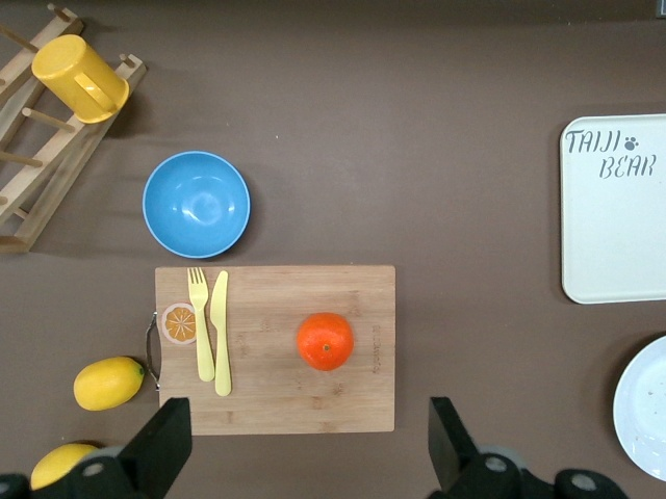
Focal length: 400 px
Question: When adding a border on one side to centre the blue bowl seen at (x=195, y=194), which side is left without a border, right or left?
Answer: right

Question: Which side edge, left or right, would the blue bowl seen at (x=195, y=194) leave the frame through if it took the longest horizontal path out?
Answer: right

